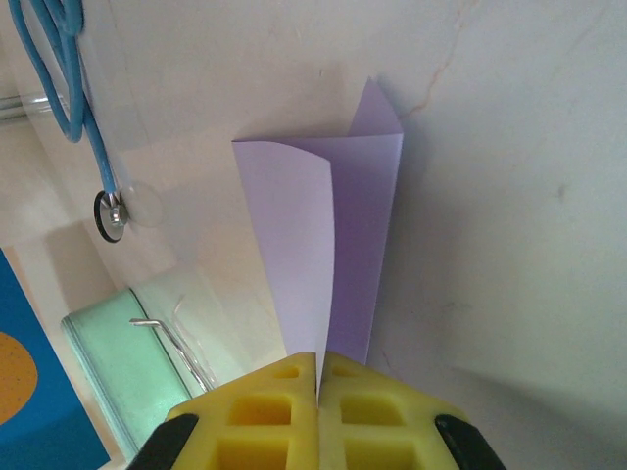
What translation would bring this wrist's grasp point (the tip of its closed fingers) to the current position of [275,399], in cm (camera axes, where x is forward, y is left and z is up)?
(-2.2, 0.8, 0.3)

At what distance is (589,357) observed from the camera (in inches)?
2.71

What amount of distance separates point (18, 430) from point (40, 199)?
38.9 centimetres

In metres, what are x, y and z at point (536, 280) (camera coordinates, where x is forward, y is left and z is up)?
(0.071, -0.042, -0.008)

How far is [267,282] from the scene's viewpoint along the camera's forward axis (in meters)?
0.16

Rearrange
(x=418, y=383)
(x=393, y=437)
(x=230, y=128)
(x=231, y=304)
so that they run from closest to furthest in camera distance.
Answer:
(x=393, y=437) → (x=418, y=383) → (x=230, y=128) → (x=231, y=304)

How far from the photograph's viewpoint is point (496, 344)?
3.30 inches

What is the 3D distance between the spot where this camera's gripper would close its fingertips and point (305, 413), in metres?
0.03

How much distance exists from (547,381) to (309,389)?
49 mm

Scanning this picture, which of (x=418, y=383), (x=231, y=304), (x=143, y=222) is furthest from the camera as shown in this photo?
(x=143, y=222)

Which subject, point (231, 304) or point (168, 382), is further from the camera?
point (168, 382)

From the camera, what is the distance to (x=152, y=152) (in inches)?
8.50

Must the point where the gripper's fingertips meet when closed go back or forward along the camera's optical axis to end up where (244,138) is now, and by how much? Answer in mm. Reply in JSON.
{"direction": "forward", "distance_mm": 38}

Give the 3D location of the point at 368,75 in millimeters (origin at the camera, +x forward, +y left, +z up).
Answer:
(81, -12, 34)

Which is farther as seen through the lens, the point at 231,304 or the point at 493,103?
the point at 231,304

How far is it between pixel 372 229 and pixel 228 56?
7.3 centimetres

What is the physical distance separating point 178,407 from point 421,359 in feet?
0.22

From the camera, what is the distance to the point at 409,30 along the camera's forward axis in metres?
0.07

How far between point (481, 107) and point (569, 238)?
0.087 ft

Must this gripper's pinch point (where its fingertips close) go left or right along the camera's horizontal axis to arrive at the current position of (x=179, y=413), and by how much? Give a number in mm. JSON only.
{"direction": "left", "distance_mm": 24}

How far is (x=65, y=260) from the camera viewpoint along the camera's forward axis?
2.282 feet

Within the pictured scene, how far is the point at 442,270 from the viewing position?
8.7cm

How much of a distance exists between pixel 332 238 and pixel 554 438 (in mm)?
65

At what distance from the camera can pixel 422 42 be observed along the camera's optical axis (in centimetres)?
6.9

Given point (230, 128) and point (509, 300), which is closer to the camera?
point (509, 300)

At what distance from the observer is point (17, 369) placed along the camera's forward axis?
24.59 inches

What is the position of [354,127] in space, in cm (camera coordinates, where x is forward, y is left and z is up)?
(9.0, -1.0, 2.5)
